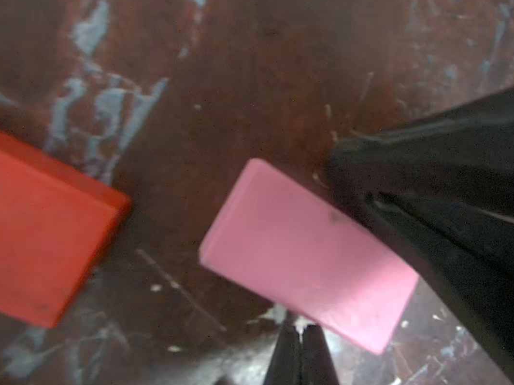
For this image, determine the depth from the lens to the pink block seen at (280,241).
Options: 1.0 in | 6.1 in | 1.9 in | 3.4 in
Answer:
3.4 in
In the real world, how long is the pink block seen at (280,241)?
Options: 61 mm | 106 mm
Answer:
61 mm
